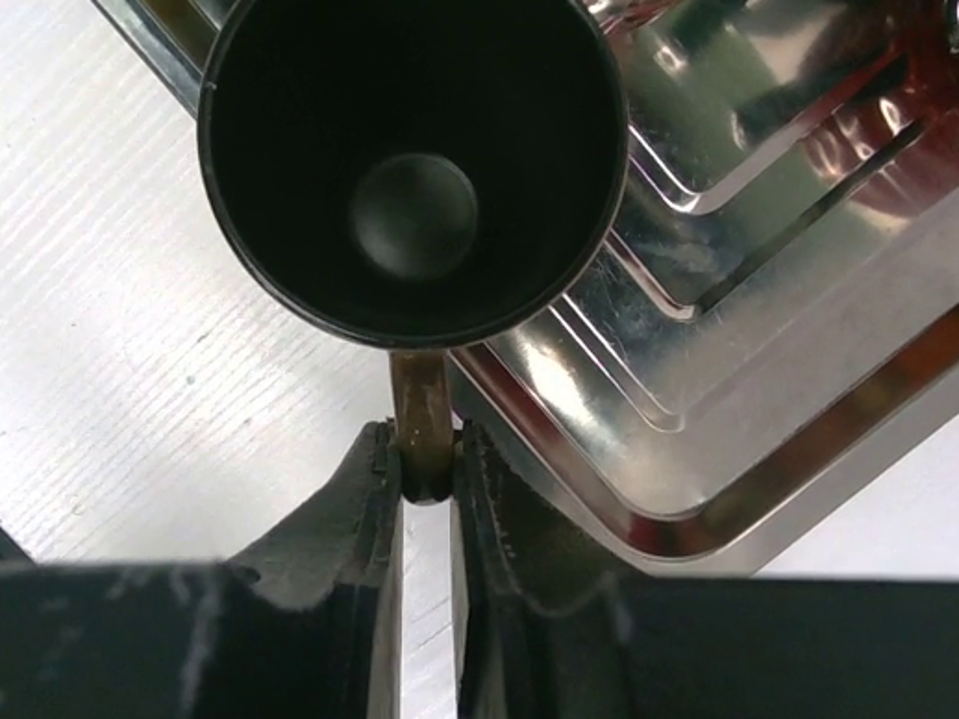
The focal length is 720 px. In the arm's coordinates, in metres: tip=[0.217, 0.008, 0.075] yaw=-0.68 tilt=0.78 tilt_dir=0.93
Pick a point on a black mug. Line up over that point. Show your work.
Black mug: pixel (411, 121)
Going straight down, the gripper lands at: (430, 443)
Offset right in the image ≈ -0.004 m
Offset up in the image ≈ 0.067 m
Image right, in the arm's axes = (cos(yaw), sin(yaw)) = (cos(-0.68), sin(-0.68)) = (0.778, -0.629)
Image up, in the arm's axes = (-sin(yaw), cos(yaw)) = (0.629, 0.778)
Move = offset right * image right + offset up * image up = -0.004 * (0.778, -0.629) + 0.067 * (0.629, 0.778) = (0.039, 0.055) m
Goal = tip + move = (0.217, 0.008) + (0.039, 0.055) = (0.256, 0.063) m
Length of the move = sqrt(0.039^2 + 0.055^2) = 0.067 m
Lined up before moving (within 0.02 m)? 0.067 >= 0.02, so no
